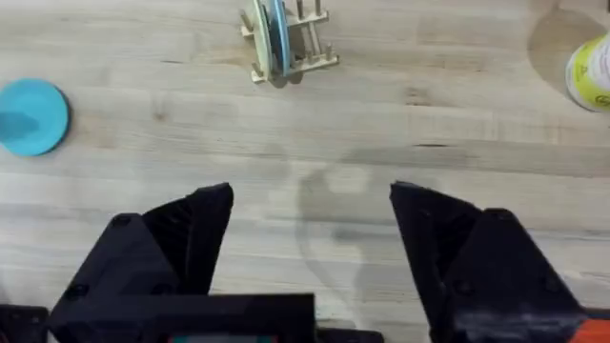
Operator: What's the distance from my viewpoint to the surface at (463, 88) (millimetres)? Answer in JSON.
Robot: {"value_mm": 513}
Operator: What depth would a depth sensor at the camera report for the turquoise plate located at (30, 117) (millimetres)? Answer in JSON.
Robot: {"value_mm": 522}
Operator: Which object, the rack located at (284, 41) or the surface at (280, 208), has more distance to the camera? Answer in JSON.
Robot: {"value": "surface at (280, 208)"}
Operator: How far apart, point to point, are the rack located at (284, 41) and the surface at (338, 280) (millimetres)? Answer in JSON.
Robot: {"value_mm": 338}
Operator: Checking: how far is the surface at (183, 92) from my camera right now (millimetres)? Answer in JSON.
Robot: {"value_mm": 523}
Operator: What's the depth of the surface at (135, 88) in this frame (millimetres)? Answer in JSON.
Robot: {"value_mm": 524}
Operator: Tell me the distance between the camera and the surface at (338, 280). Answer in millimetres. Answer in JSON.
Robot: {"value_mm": 510}
